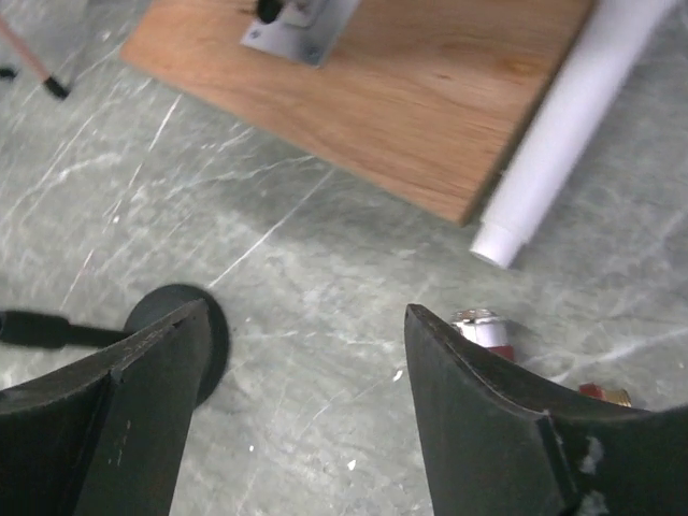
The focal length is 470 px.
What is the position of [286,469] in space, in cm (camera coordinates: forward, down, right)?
(32.7, 14.9, -4.1)

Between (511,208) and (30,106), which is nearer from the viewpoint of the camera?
(511,208)

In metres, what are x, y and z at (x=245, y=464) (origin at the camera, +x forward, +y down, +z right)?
(0.340, 0.152, -0.073)

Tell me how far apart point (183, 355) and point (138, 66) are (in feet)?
1.568

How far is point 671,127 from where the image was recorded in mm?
287

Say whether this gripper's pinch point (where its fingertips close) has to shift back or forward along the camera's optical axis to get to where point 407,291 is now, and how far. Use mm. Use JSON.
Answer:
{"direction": "forward", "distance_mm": 176}

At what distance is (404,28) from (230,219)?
21.1cm

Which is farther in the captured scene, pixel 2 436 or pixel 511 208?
pixel 511 208

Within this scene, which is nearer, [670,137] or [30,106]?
[670,137]

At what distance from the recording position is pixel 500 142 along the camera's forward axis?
0.313m

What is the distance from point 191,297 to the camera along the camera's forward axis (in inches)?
15.09

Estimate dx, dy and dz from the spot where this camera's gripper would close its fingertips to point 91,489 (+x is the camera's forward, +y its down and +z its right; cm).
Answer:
(-7.5, 2.0, -2.8)

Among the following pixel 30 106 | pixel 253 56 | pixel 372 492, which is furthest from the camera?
pixel 30 106

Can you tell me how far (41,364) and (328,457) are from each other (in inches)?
12.92

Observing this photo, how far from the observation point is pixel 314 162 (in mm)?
384

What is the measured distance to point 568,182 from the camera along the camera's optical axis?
0.302 m

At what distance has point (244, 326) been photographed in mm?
370

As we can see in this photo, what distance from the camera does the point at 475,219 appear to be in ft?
1.046

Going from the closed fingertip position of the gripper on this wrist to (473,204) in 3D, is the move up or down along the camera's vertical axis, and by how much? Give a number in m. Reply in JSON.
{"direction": "up", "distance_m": 0.054}

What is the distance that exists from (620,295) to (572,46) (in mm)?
168

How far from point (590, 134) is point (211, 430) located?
34.1 cm

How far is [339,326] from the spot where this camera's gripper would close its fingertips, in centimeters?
19.3

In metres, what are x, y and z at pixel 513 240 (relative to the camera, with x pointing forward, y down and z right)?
(0.284, -0.011, 0.101)

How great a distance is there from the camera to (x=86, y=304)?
45.0 cm

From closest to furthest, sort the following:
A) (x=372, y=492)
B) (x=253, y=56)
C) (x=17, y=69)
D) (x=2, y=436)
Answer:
(x=2, y=436)
(x=372, y=492)
(x=253, y=56)
(x=17, y=69)

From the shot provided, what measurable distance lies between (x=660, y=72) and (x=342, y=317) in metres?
0.257

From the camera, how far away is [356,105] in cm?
36.7
